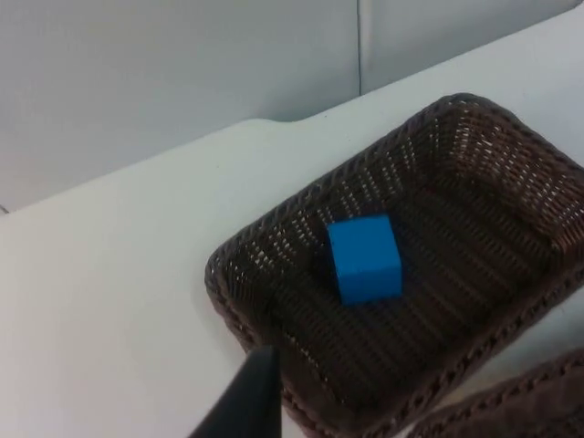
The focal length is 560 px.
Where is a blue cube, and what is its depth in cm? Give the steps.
Position in the image: (368, 264)
Edges: (358, 218), (374, 299)
Size in the image = sqrt((374 - 358)^2 + (299 - 218)^2) = 83 px
Real size ≈ 6.7 cm
Depth = focal length * real size / size in the image = 560 * 6.7 / 83 = 45.2 cm
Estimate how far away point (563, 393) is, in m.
0.386
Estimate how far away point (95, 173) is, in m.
0.572
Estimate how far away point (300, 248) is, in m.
0.480
